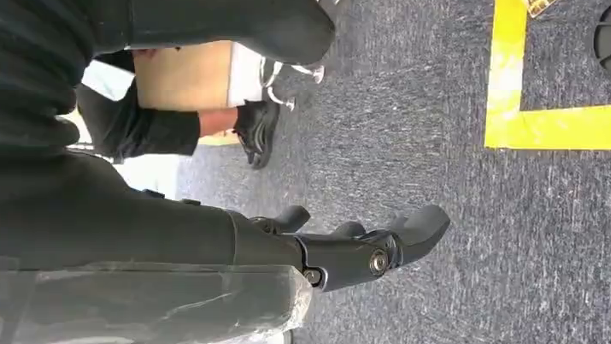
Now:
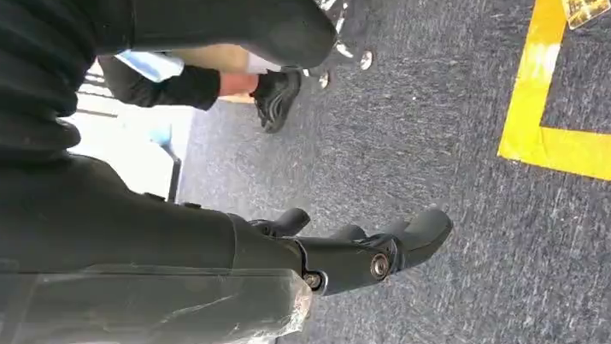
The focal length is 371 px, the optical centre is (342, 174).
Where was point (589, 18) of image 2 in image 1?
[547, 5]
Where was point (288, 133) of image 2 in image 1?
[275, 165]
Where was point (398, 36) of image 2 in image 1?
[371, 53]
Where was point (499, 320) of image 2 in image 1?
[514, 310]
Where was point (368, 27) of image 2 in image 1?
[341, 50]
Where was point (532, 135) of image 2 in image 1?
[514, 121]
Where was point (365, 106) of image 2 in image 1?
[348, 125]
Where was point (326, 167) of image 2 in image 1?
[317, 191]
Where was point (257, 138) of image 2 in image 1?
[245, 175]
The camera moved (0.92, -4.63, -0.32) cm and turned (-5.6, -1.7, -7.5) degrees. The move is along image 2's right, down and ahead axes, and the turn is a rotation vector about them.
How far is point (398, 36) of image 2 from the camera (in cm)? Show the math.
Match in image 1: (371, 53)
Lens distortion: small
Without the rotation = (371, 53) rotated by (5.6, 1.7, 7.5) degrees = (402, 17)
Shift in y = 17 − 36 = -19 px
Pixels from centre = 17 − 174 = -157 px
Depth = (focal length × move down − pixels from centre × move ahead) ÷ shift = (371 × (-4.63) − (-157) × (-0.32)) ÷ (-19) = (-1717.73 − 50.24) ÷ (-19) = -1767.97 ÷ (-19) = 93.1 cm
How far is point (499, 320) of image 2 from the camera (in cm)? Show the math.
Match in image 1: (514, 310)
Lens distortion: small
Without the rotation = (514, 310) rotated by (5.6, 1.7, 7.5) degrees = (505, 293)
Shift in y = 293 − 320 = -27 px
Pixels from centre = 293 − 174 = 119 px
Depth = (focal length × move down − pixels from centre × move ahead) ÷ shift = (371 × (-4.63) − 119 × (-0.32)) ÷ (-27) = (-1717.73 − (-38.08)) ÷ (-27) = -1679.65 ÷ (-27) = 62.2 cm
